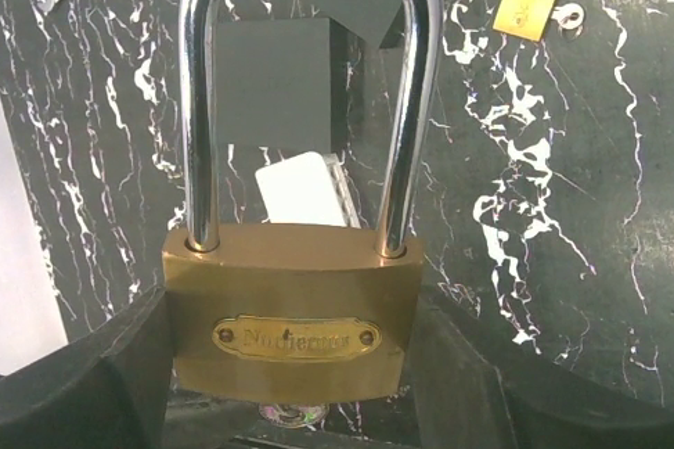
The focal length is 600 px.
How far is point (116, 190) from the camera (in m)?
0.646
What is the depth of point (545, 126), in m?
0.390
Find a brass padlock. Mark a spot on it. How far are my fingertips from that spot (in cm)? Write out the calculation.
Where the fingertips would meet: pixel (271, 290), depth ≈ 14.9 cm
Brass padlock: pixel (291, 295), depth ≈ 13.6 cm
Ahead = object depth - fingertip depth = 13.6 - 14.9 = -1.3 cm
Right of the fingertips ≈ 0.5 cm
Down from the fingertips ≈ 0.0 cm
Total distance = sqrt(ahead^2 + right^2 + down^2) = sqrt((-1.3)^2 + 0.5^2 + 0.0^2) = 1.4 cm
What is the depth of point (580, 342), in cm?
41.4
